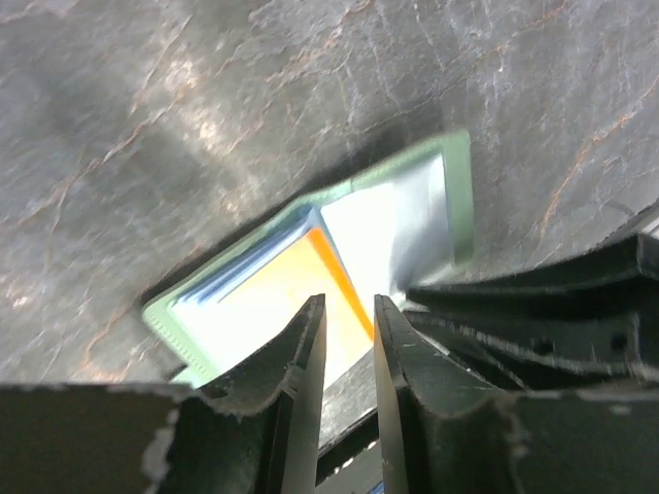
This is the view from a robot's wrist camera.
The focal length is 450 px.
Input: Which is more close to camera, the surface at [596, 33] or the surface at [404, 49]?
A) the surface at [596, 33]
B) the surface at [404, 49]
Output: B)
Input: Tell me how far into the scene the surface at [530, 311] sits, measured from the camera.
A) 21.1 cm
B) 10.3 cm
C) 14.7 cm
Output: A)
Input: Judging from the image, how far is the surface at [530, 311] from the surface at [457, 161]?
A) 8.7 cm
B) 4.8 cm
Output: A)
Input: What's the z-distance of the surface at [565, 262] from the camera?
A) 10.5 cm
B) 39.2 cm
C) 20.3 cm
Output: C)
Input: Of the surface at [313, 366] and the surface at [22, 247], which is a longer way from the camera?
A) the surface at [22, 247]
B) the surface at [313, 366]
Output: A)
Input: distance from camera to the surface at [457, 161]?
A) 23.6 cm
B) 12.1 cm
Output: A)
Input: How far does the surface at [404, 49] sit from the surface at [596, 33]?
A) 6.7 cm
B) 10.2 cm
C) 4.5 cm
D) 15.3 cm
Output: D)
